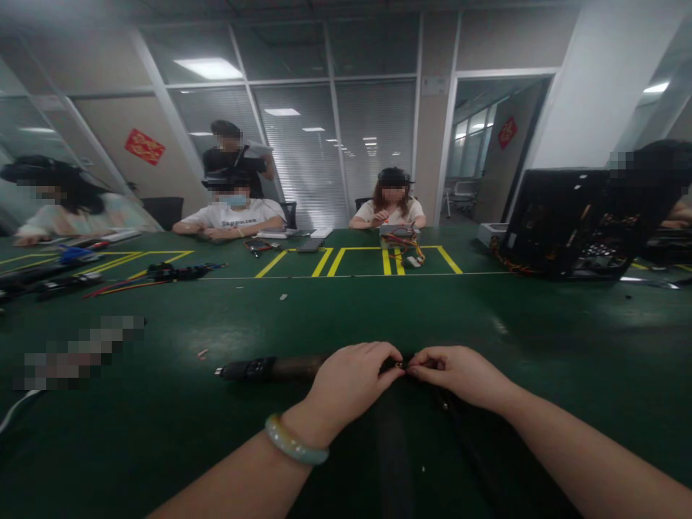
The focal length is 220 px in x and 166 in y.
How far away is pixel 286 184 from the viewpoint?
4374 mm

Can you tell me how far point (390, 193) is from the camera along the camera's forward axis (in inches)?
48.68

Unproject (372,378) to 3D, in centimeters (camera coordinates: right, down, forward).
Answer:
(3.4, 19.5, 27.5)

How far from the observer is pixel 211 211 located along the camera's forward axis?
4.580ft

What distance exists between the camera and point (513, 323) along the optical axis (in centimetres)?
40.1

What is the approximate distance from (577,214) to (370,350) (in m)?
0.612

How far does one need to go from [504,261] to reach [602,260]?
22.2 cm

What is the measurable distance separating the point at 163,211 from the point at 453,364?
2207mm

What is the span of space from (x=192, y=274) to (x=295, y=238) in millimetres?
445

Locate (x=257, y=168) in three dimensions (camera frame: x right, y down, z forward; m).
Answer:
(-0.796, -1.123, 2.173)

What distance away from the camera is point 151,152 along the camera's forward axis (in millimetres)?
3074

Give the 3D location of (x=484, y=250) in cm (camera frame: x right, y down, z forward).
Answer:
(50.1, -4.4, 74.8)

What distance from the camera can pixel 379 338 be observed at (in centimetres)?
40.4

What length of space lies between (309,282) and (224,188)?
108.7cm

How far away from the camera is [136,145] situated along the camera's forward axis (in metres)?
3.021

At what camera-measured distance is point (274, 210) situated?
1316 mm

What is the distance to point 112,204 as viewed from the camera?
152.3 cm
